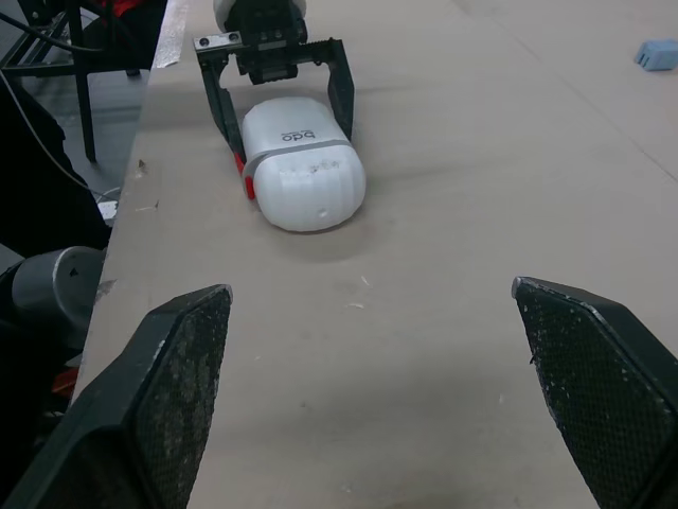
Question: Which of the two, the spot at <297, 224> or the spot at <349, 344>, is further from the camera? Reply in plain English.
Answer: That would be the spot at <297, 224>.

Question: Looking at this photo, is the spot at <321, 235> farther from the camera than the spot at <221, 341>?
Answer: yes

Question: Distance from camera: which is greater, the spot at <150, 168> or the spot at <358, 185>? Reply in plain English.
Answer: The spot at <150, 168>, it's more distant.

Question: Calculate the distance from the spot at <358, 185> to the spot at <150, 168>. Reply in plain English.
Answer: Approximately 0.163m.

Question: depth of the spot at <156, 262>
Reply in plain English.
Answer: It's roughly 0.245m from the lens.

